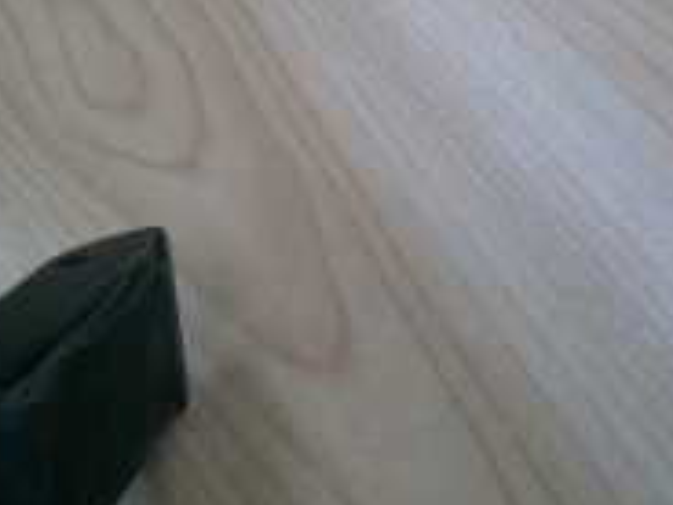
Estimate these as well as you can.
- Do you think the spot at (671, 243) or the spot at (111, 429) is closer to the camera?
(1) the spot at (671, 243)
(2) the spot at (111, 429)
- 2
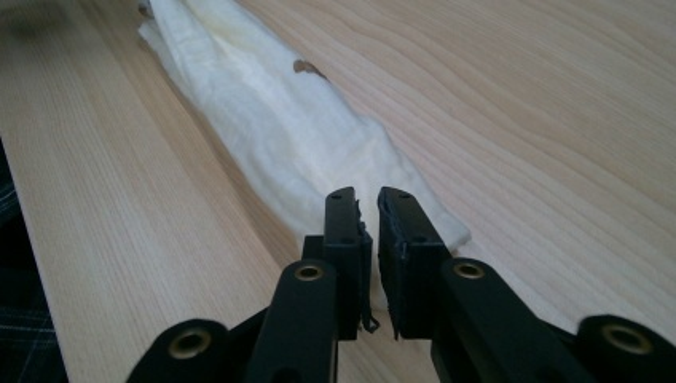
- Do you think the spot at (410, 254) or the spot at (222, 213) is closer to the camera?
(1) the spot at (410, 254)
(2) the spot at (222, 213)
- 1
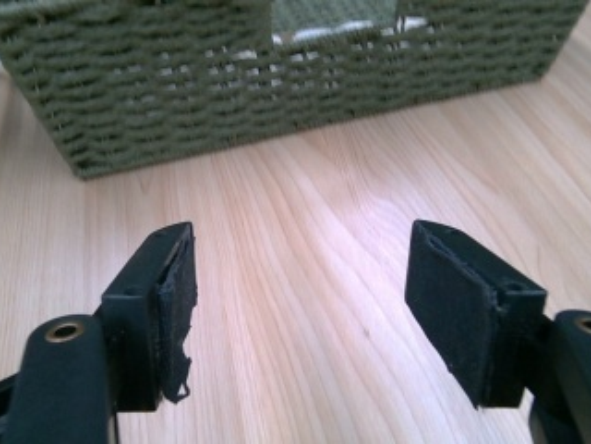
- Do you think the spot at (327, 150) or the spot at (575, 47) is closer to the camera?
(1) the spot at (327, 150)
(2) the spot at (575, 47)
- 1
